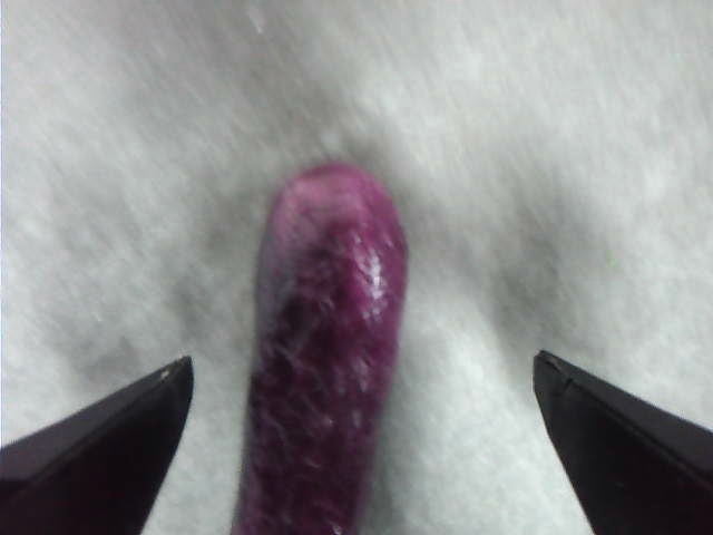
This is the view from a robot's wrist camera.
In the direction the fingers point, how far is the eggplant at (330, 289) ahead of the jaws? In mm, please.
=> The eggplant at (330, 289) lies ahead of the gripper tips, along the gripper axis, by 7 mm.
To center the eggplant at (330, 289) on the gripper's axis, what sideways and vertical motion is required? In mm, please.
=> To line the gripper up with the eggplant at (330, 289) in its own frame, it should move 9 mm to the left and 20 mm up.
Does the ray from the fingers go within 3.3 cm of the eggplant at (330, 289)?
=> yes
